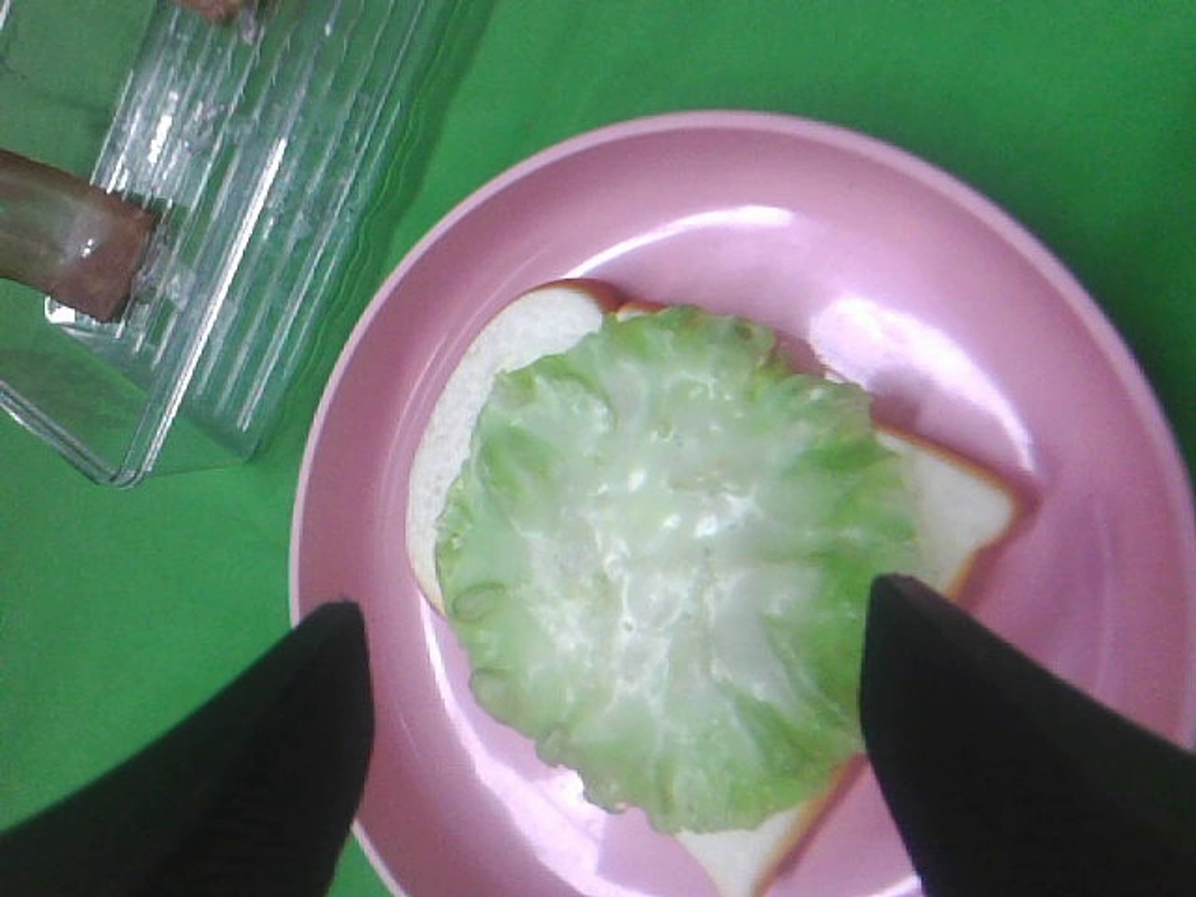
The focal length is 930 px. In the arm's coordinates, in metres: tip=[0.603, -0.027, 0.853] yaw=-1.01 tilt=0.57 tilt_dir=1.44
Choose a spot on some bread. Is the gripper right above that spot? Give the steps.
Bread: pixel (933, 501)
Where the gripper would land: (778, 554)
Error right in the image ≈ 0.032 m
Error up in the image ≈ 0.013 m
Image right, in the arm's axes = (cos(yaw), sin(yaw)) = (cos(-1.01), sin(-1.01)) = (0.532, -0.847)
Image up, in the arm's axes = (-sin(yaw), cos(yaw)) = (0.847, 0.532)
Move = error right × image right + error up × image up = 0.032 × (0.532, -0.847) + 0.013 × (0.847, 0.532) = (0.028, -0.020) m
New position = tip + move = (0.603, -0.027) + (0.028, -0.020) = (0.631, -0.047) m
Distance to move = √(0.028² + (-0.020)²) = 0.034 m
Lined up (within 0.02 m)? 0.034 ≥ 0.02, so no
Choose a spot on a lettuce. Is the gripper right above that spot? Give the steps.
Lettuce: pixel (681, 555)
Where the gripper would land: (778, 554)
Error right in the image ≈ -0.022 m
Error up in the image ≈ -0.001 m
Image right, in the arm's axes = (cos(yaw), sin(yaw)) = (cos(-1.01), sin(-1.01)) = (0.532, -0.847)
Image up, in the arm's axes = (-sin(yaw), cos(yaw)) = (0.847, 0.532)
Move = error right × image right + error up × image up = -0.022 × (0.532, -0.847) + (-0.001) × (0.847, 0.532) = (-0.013, 0.018) m
New position = tip + move = (0.603, -0.027) + (-0.013, 0.018) = (0.590, -0.009) m
Distance to move = √((-0.013)² + 0.018²) = 0.022 m
Lined up (within 0.02 m)? 0.022 ≥ 0.02, so no
